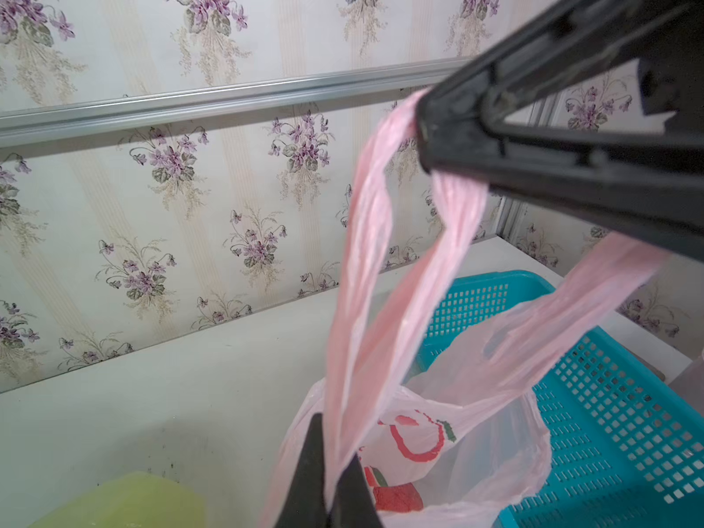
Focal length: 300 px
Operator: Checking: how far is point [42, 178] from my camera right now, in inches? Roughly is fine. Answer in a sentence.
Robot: From the viewpoint of this photo, point [42, 178] is 14 inches away.
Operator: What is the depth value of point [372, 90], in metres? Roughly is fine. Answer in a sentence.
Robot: The estimated depth of point [372, 90] from the camera is 0.50 metres.
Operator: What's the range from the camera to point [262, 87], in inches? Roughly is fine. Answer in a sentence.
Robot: The camera sees point [262, 87] at a depth of 17 inches.
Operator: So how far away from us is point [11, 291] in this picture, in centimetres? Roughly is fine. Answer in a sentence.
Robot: From where the picture was taken, point [11, 291] is about 40 centimetres away.
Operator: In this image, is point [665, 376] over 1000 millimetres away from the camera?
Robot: No.
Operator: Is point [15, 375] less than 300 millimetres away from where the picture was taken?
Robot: No.
